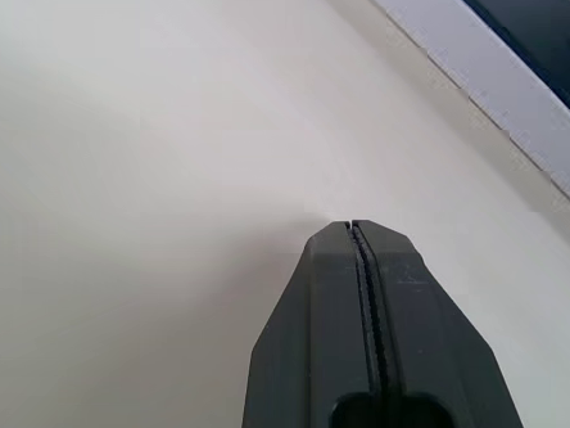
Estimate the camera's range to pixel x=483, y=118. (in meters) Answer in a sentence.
In this image, the depth of pixel x=483, y=118 is roughly 0.15 m.

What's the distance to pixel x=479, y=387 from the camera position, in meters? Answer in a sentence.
Pixel x=479, y=387 appears at a camera distance of 0.06 m.

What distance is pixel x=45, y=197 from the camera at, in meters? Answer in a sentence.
The depth of pixel x=45, y=197 is 0.09 m.

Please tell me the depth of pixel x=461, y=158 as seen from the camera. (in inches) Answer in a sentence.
The distance between the lens and pixel x=461, y=158 is 6 in.

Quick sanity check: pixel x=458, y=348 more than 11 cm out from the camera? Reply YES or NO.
NO.

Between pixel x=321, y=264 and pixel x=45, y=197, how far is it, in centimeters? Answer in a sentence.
The distance from pixel x=45, y=197 to pixel x=321, y=264 is 5 cm.

